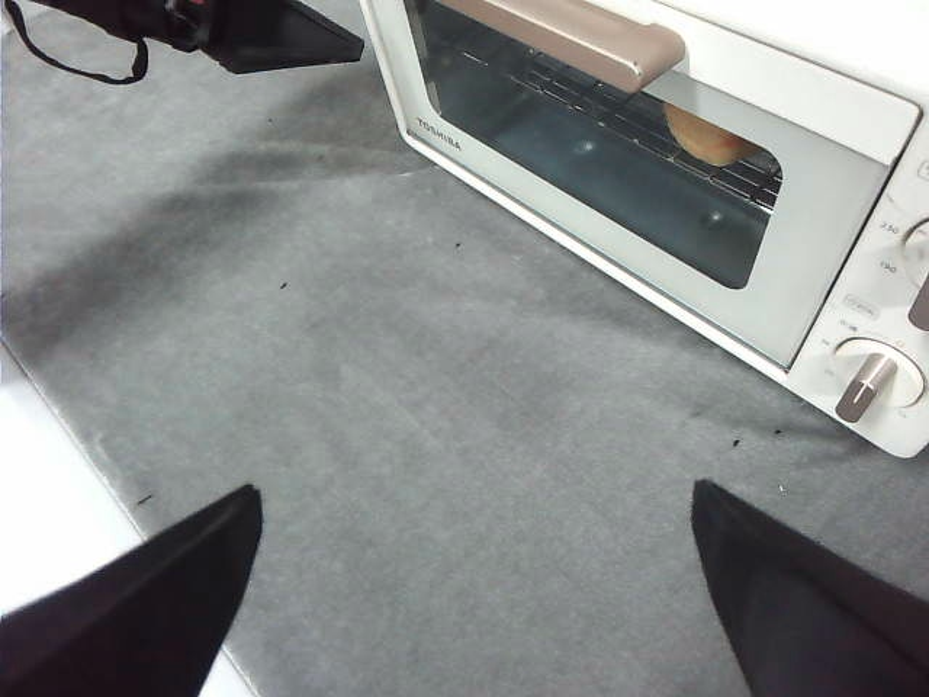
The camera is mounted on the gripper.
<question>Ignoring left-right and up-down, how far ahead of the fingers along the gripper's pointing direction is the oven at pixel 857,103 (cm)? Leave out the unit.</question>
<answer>11.5</answer>
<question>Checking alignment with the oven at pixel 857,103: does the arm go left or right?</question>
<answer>right</answer>
